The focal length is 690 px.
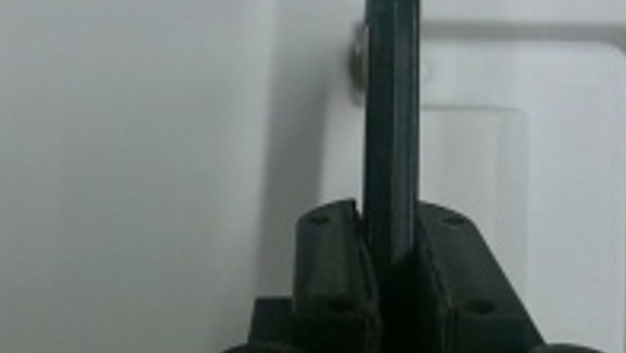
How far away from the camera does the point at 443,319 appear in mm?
78

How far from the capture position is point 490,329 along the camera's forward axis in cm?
7.7

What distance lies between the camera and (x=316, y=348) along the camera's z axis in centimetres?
7.7

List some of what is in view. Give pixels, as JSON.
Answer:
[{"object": "black carry handle", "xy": [395, 81]}, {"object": "white lid", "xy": [119, 176]}]

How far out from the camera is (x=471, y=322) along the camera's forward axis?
3.02 inches
